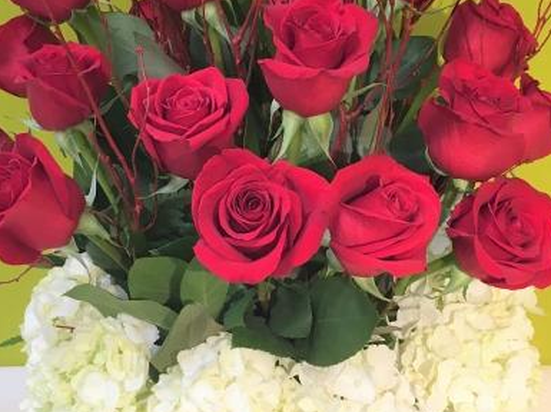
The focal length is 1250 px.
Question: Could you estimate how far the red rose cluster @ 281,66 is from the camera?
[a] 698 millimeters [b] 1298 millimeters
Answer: a

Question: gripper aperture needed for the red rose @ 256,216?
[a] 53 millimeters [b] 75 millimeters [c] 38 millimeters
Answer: b

